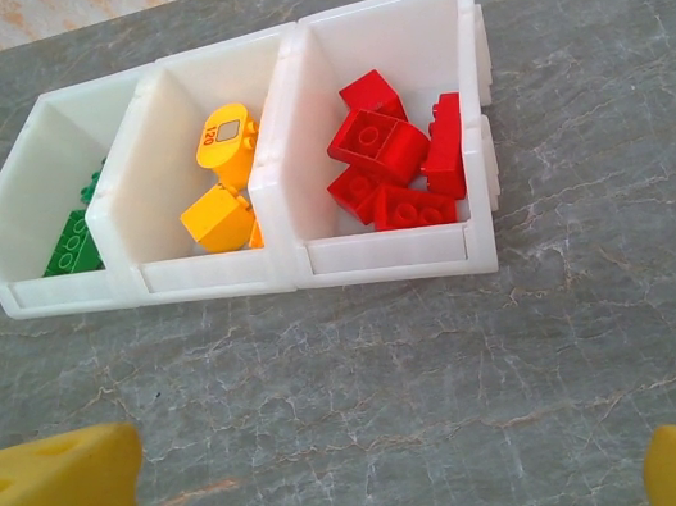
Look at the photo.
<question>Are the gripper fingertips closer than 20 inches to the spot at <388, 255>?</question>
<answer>Yes.</answer>
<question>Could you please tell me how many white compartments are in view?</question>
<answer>There are three white compartments.</answer>
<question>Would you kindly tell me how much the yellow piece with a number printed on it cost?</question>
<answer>Sorry, the photo can't show its price.</answer>
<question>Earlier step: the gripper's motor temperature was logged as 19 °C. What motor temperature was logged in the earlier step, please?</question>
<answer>It was 19 °C.</answer>
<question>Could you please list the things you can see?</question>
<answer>I can see white bins holding green, yellow and red toy bricks, a grey veined surface, and yellow gripper fingers at the lower edges.</answer>
